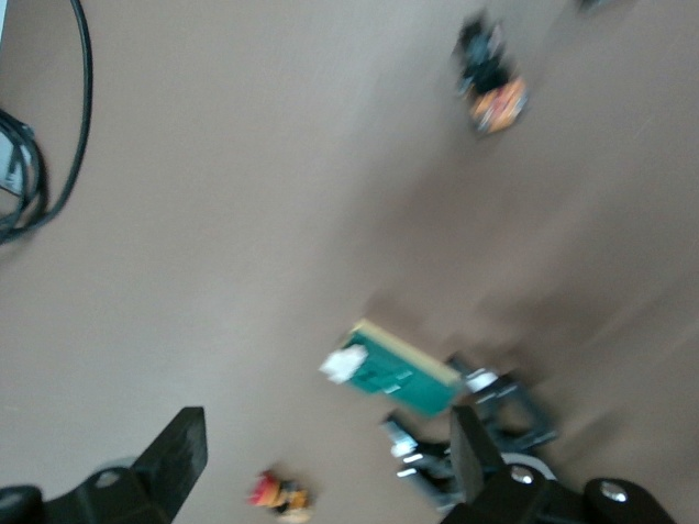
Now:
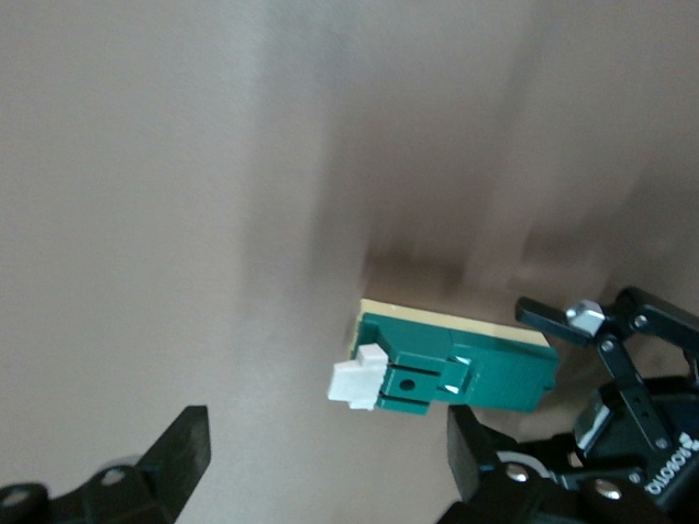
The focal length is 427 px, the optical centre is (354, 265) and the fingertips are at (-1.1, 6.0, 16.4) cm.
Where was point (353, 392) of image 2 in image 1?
[334, 370]
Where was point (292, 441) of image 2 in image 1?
[284, 388]
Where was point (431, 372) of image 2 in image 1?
[385, 372]
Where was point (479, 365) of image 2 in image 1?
[413, 379]
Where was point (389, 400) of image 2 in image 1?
[354, 381]
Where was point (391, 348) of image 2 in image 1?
[368, 352]
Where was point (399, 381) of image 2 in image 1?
[365, 371]
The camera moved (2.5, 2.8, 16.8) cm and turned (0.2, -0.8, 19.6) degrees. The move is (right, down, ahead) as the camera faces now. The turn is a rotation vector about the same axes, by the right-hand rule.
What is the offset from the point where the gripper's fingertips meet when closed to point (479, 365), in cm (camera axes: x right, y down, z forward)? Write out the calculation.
In image 1: (413, 379)
Lens distortion: small
Without the rotation = (413, 379) rotated by (-0.2, 0.8, -19.6) degrees = (454, 353)
Shift in x = 454 - 479 = -25 px
Pixels from centre = 454 - 354 = 100 px
Depth = (focal length * move right - pixels from centre * move ahead) / shift = (427 * 2.5 - 100 * 16.8) / (-25) = (1067.5 - 1680) / (-25) = -612.5 / (-25) = 24.5 cm
Right of the camera = (x - centre x) * depth / focal length = (479 - 354) * 24.5 / 427 = 7.2 cm
Down from the camera = (y - centre y) * depth / focal length = (365 - 265) * 24.5 / 427 = 5.7 cm
From the fingertips = (right, down, depth) - fingertips = (7.2, 5.7, 24.5) - (-1.1, 6.0, 16.4) = (8.3, -0.3, 8.1) cm
If I closed now, would that point be between the fingertips? no
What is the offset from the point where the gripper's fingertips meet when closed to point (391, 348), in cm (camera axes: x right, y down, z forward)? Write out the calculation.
In image 1: (368, 352)
Lens distortion: small, but the parallax is too slight for a reliable depth
Estimated depth ≈ 22.6 cm
Right of the camera = (x - centre x) * depth / focal length = (391 - 354) * 22.6 / 427 = 2.0 cm
Down from the camera = (y - centre y) * depth / focal length = (348 - 265) * 22.6 / 427 = 4.4 cm
From the fingertips = (right, down, depth) - fingertips = (2.0, 4.4, 22.6) - (-1.1, 6.0, 16.4) = (3.1, -1.6, 6.2) cm
If I closed now, would that point be between the fingertips? no
